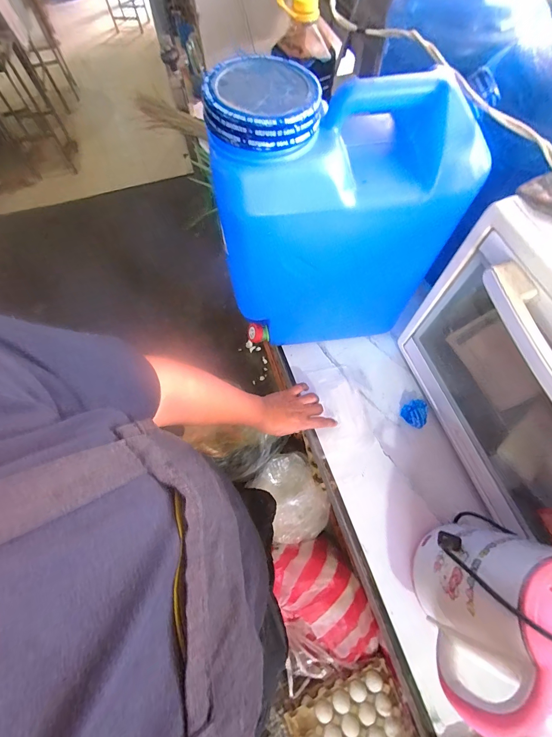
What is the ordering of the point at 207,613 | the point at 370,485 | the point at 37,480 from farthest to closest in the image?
the point at 370,485, the point at 207,613, the point at 37,480

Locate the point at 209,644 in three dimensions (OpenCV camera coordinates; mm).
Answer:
(-37, 154, 176)

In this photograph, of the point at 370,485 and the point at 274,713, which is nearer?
the point at 370,485

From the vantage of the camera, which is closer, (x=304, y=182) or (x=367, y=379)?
(x=304, y=182)

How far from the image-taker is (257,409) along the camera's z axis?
51.2 cm

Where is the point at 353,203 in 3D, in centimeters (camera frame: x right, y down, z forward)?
(8.9, -18.9, 36.2)

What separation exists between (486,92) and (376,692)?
3.941 ft

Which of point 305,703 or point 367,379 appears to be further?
point 305,703

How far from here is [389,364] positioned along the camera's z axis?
65.7cm

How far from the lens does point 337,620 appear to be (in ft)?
2.798

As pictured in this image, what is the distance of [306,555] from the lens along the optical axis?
3.167 feet

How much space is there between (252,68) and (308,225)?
0.164 meters

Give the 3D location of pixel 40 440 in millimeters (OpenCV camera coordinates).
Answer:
(-120, 36, 161)

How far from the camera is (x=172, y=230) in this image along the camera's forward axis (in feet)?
5.208

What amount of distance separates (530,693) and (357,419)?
15.49 inches

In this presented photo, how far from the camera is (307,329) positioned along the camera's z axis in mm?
626

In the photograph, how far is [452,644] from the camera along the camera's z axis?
0.399 m

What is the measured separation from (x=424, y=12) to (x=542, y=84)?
0.943 ft

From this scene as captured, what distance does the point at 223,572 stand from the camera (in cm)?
20.3

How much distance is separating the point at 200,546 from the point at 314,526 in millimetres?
914

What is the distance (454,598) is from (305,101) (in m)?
0.574

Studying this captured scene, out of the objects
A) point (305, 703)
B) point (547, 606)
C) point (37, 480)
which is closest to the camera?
point (37, 480)

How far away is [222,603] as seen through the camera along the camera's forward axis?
0.193 metres
